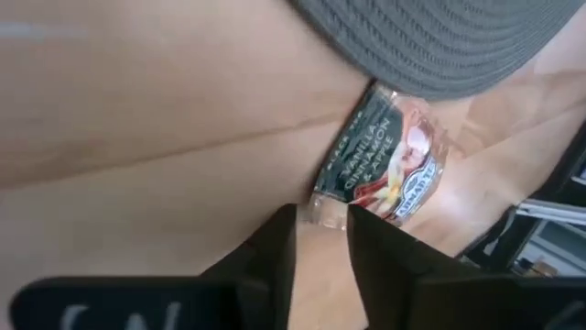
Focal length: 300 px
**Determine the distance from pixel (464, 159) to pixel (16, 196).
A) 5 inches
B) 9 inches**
B) 9 inches

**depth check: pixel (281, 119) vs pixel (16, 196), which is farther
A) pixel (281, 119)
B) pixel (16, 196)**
A) pixel (281, 119)

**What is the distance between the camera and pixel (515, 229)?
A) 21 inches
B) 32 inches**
A) 21 inches

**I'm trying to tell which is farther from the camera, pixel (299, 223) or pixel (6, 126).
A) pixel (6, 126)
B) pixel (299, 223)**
B) pixel (299, 223)

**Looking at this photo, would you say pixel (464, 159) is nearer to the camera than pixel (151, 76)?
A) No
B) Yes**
A) No

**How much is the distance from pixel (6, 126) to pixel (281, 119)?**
2 inches.

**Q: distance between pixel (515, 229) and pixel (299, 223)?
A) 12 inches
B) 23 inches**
B) 23 inches

